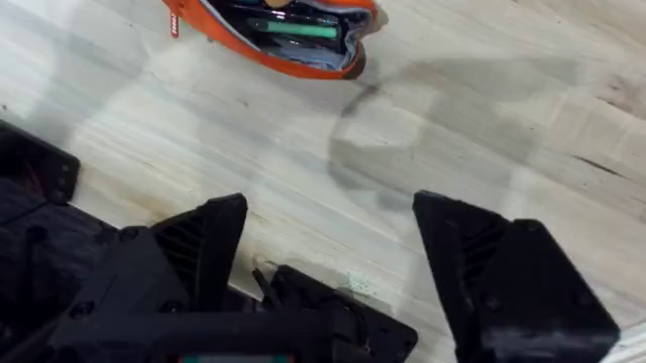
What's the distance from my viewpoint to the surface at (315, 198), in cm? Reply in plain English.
The depth is 44.7cm.
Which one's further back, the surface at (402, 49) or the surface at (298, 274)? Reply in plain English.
My answer is the surface at (298, 274).
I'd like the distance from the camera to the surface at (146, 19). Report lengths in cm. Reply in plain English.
I'd estimate 42.3cm.
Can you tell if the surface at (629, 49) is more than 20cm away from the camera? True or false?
true
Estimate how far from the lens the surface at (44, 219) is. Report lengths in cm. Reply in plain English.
Depth: 163.3cm.
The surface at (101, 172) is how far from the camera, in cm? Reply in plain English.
The depth is 48.8cm.
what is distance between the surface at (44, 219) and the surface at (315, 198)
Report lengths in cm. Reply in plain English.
About 172.1cm.
